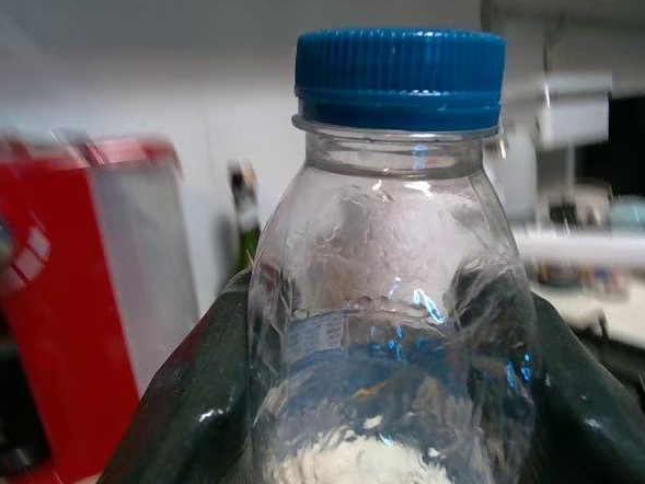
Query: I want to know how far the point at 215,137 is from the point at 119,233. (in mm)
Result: around 318 mm
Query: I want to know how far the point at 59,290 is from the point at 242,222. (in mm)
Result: around 278 mm
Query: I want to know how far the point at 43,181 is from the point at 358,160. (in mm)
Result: around 307 mm
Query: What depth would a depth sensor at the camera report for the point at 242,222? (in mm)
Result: around 572 mm
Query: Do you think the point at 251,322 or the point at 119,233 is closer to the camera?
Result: the point at 251,322
